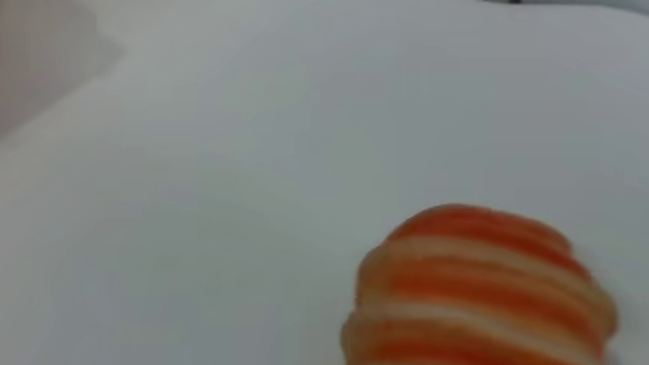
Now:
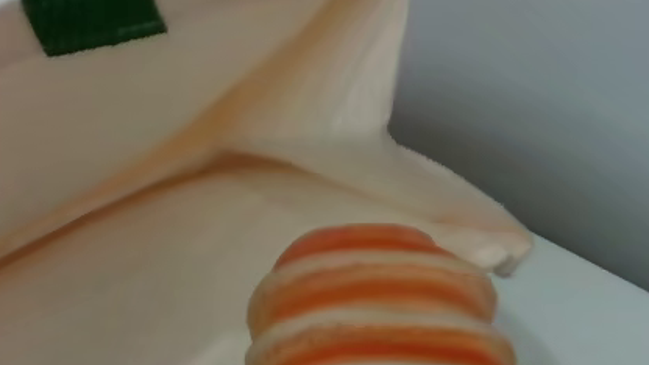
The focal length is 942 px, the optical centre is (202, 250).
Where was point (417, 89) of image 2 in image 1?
out of view
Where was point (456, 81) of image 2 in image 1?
out of view
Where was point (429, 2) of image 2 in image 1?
out of view
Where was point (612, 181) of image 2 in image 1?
out of view
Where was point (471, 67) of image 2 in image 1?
out of view
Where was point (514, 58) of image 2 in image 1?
out of view
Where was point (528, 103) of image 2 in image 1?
out of view
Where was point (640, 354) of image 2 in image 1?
out of view
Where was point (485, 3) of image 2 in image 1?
out of view
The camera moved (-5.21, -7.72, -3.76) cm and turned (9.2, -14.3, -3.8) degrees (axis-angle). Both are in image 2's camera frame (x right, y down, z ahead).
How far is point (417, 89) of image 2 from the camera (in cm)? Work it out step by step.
In image 1: out of view, so can't triangulate
Depth by eye ≈ 47.5 cm
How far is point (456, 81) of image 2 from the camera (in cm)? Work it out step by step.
In image 1: out of view, so can't triangulate
Depth by eye ≈ 44.9 cm
